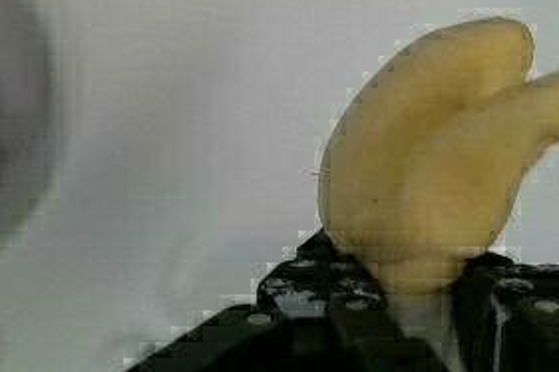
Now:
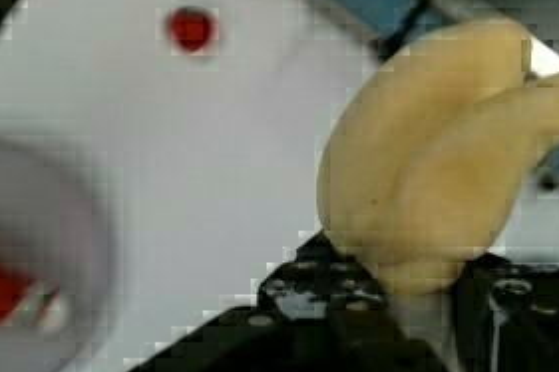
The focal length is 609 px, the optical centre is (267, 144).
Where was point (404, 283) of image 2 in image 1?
moved
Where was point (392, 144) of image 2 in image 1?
moved
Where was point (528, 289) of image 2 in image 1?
on the gripper
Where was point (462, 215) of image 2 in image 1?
moved
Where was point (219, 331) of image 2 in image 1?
on the gripper
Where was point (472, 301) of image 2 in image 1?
on the gripper
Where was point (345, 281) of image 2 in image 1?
on the gripper
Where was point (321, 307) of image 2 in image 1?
on the gripper
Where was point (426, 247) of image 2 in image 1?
moved
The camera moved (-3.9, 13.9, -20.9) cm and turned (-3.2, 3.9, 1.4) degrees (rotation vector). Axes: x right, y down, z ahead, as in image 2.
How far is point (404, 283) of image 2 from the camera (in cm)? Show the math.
Same point in image 1: it moved, so can't triangulate
Depth: about 14.1 cm
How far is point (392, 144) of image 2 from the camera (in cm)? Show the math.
Same point in image 1: it moved, so can't triangulate
Depth: about 14.8 cm
